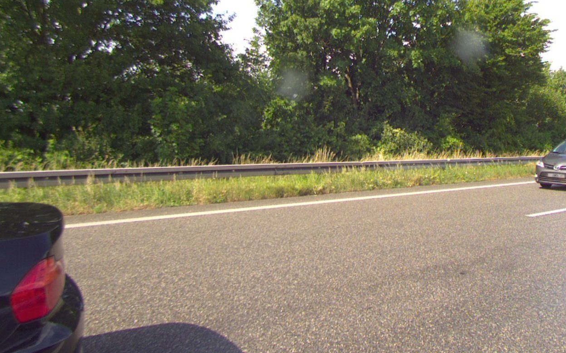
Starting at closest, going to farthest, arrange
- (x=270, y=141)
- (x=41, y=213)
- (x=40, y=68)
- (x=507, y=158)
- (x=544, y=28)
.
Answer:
(x=41, y=213), (x=40, y=68), (x=270, y=141), (x=507, y=158), (x=544, y=28)

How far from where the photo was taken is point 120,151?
518 inches

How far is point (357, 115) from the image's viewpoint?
19.7 m

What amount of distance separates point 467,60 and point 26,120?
17433 millimetres

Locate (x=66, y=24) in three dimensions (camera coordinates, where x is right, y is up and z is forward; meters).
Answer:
(-5.96, 4.09, 13.02)

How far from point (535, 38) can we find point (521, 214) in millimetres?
16026

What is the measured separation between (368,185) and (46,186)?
7.90m

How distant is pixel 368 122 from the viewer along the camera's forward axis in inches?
745

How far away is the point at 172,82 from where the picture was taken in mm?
14761

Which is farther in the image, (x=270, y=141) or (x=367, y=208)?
(x=270, y=141)

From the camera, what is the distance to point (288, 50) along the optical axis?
18.8 meters

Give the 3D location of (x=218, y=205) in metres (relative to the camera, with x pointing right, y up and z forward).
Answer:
(-1.34, -0.58, 9.87)

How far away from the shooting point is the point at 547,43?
20.3 metres

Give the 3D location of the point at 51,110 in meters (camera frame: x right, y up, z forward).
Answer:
(-6.20, 1.75, 12.89)

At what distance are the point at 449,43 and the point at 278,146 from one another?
462 inches

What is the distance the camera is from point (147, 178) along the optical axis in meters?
10.5

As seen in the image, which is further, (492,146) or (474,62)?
(492,146)

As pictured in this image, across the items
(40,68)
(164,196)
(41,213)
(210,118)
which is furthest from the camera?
(210,118)

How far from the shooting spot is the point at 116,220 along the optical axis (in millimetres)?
8272

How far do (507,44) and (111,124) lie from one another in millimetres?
20492

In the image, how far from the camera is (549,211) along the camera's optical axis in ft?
28.5

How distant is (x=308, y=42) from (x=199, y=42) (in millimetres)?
4192

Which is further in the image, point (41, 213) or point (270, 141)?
point (270, 141)
